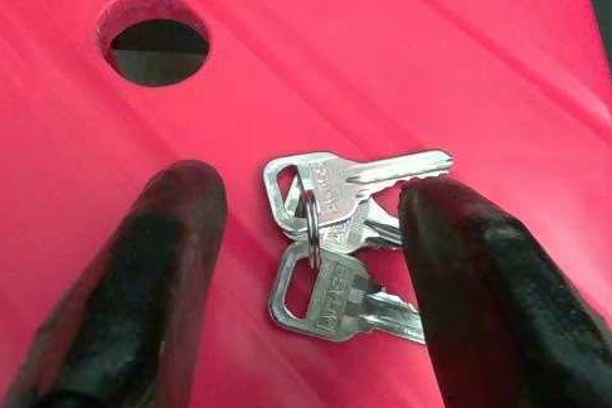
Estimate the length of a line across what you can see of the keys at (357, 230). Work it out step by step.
Real size ≈ 3.9 cm
Opposite edges: (357, 161), (357, 334)
Apparent size = 334 - 161 = 173 px
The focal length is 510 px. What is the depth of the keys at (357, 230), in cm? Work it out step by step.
Depth = focal length · real size / apparent size = 510 · 3.9 / 173 = 11.5 cm
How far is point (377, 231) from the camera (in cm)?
11.6
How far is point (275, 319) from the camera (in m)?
0.106
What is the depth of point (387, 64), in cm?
13.2
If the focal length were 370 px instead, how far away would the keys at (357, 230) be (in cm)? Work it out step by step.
Depth = focal length · real size / apparent size = 370 · 3.9 / 173 = 8.3 cm
